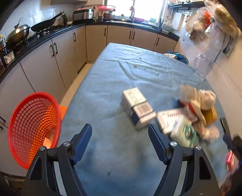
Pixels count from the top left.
Is the grey-blue table @ x=115, y=84 less than 40 centimeters out from the lens? yes
Find which of the surface at x=76, y=65 and the green-and-white packet @ x=183, y=132 lies farther from the camera. the surface at x=76, y=65
What's the distance from my viewpoint to the white carton @ x=137, y=107, in cm? ~16.6 centimeters
What is the direct line distance between the surface at x=76, y=65 and the grey-blue table @ x=115, y=84, in cm? ~123.5 centimeters
Please determine how far apart the green-and-white packet @ x=183, y=132 and the white carton @ x=137, y=107 are. Use cm. ~11.5 centimeters
Say the depth of the surface at x=146, y=32. Use cm. ~102.8 centimeters
Camera distance of the surface at x=150, y=26, in cm? ~125.0 centimeters
Camera distance of the surface at x=189, y=98, in cm? ~16.7 centimeters
